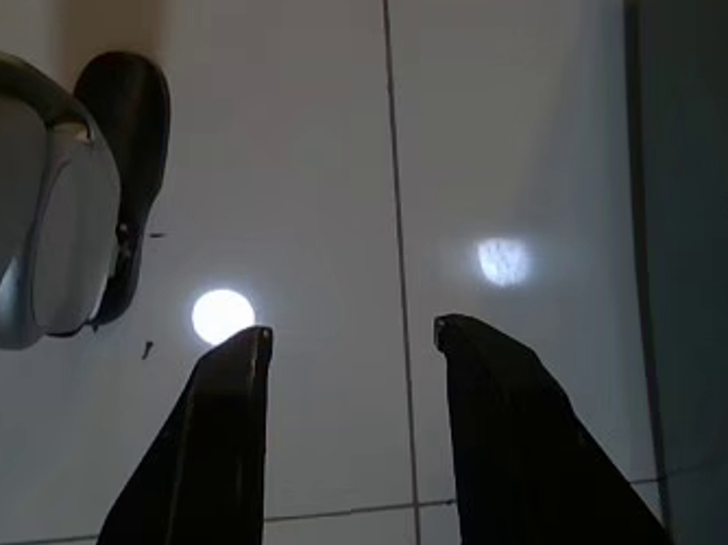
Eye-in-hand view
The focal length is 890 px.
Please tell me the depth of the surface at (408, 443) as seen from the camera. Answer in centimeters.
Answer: It's about 68.5 cm away.
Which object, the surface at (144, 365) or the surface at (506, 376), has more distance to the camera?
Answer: The surface at (144, 365) is farther.
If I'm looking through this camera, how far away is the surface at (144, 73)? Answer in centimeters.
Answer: The surface at (144, 73) sits about 56.7 cm away.
